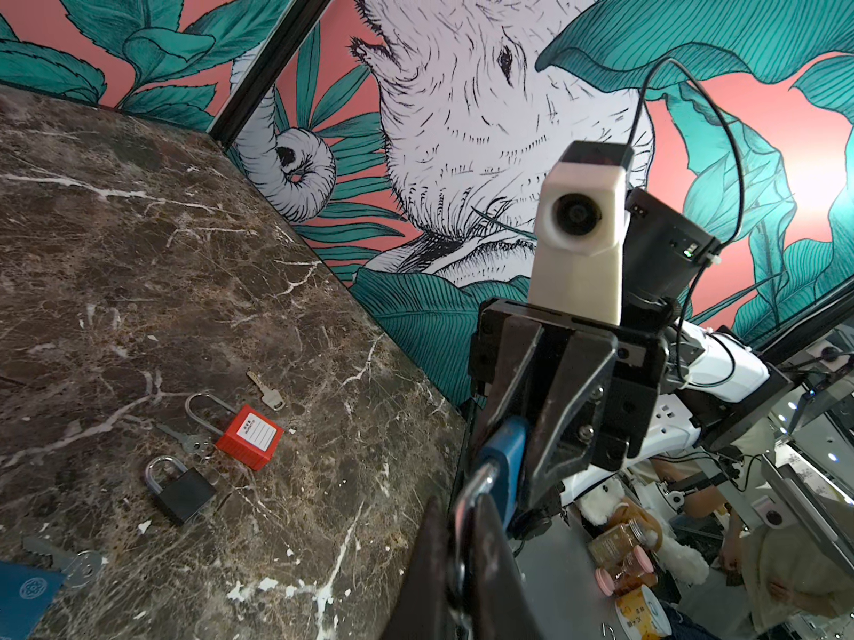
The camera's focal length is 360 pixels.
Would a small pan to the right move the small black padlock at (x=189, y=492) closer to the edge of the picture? yes
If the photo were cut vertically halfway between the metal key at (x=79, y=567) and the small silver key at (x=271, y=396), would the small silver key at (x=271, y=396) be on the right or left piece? right
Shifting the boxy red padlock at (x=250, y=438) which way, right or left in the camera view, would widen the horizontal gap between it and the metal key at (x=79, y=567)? right
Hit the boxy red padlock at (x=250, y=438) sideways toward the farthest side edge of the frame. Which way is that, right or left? right
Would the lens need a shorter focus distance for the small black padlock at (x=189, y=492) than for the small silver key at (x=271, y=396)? yes
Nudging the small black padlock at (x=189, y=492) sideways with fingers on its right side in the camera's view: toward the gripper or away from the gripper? away from the gripper
